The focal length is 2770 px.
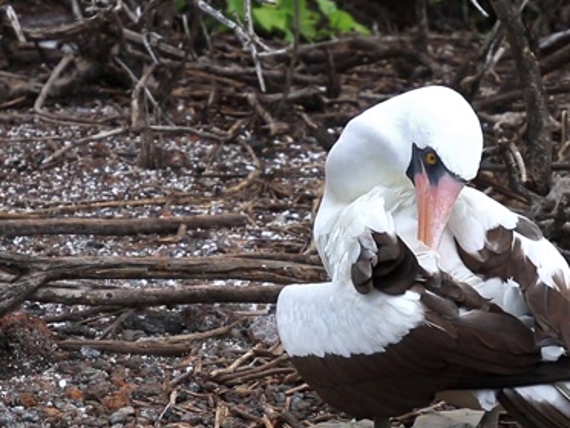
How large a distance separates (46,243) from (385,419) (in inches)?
114

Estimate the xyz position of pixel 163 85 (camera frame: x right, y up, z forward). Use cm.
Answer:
(-54, 57, 1231)

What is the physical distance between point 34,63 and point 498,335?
730cm

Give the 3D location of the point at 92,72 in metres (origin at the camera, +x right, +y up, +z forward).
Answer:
(-0.91, 0.66, 13.05)

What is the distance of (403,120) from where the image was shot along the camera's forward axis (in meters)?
7.91

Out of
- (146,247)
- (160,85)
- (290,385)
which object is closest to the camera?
(290,385)

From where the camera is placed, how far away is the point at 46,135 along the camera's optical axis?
11991 millimetres

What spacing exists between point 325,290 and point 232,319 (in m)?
1.78

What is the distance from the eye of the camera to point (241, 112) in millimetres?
12769

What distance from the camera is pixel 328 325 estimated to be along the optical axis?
7.00 m

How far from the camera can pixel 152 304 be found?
857cm

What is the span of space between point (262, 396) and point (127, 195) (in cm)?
316

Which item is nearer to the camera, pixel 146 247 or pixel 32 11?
pixel 146 247

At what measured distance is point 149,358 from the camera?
27.5ft

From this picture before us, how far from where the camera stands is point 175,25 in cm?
1426

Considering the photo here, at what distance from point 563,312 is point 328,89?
6.04m

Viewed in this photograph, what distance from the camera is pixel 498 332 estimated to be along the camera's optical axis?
6.50 m

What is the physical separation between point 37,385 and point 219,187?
3458mm

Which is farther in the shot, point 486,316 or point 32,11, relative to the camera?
point 32,11

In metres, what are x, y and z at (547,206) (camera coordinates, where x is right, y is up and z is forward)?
(0.90, 0.03, 9.52)

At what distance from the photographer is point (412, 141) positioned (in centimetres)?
773

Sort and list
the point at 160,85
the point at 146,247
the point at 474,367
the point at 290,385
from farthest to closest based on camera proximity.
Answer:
the point at 160,85 → the point at 146,247 → the point at 290,385 → the point at 474,367
